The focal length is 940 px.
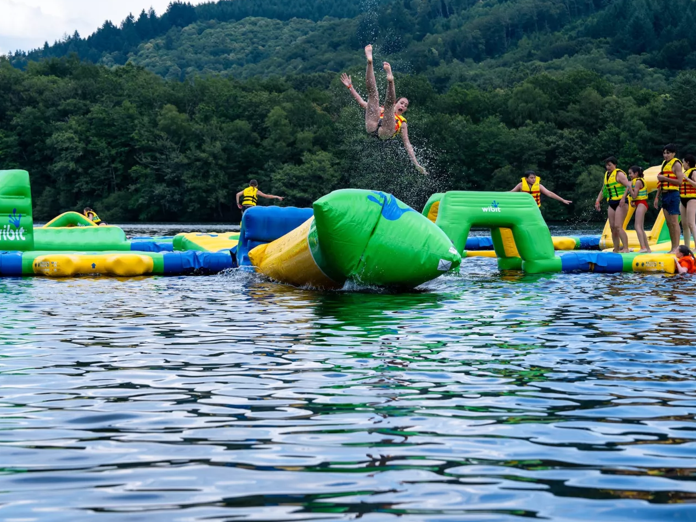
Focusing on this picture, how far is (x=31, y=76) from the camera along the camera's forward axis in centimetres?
7804

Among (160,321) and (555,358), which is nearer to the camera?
(555,358)

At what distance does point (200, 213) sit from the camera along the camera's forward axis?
6411 cm

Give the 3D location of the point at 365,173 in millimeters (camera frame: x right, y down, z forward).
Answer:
(1154, -5637, 60636)

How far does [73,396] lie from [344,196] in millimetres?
5934

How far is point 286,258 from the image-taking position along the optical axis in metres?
11.6

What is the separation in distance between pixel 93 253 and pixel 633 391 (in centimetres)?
1098

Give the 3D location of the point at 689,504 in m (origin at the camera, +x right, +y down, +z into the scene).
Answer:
(1.09, 0.78, 2.97)

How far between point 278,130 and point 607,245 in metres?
48.0

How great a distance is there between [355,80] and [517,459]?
68.2m

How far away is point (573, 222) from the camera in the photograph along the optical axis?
51.5m

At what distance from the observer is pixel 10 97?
239ft

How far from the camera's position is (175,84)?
2974 inches

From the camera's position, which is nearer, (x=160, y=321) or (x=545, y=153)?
(x=160, y=321)

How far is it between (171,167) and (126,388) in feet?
197

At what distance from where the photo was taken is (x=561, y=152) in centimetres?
5767

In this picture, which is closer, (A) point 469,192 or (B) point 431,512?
(B) point 431,512

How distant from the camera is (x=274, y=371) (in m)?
5.43

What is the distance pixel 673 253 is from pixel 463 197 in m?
3.24

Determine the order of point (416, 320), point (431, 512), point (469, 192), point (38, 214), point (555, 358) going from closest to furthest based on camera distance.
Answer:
1. point (431, 512)
2. point (555, 358)
3. point (416, 320)
4. point (469, 192)
5. point (38, 214)

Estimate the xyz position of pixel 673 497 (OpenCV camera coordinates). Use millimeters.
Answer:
(1065, 772, 3051)

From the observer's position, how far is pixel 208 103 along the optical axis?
7082 centimetres

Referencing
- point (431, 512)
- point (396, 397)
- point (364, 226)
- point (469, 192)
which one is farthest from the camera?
point (469, 192)
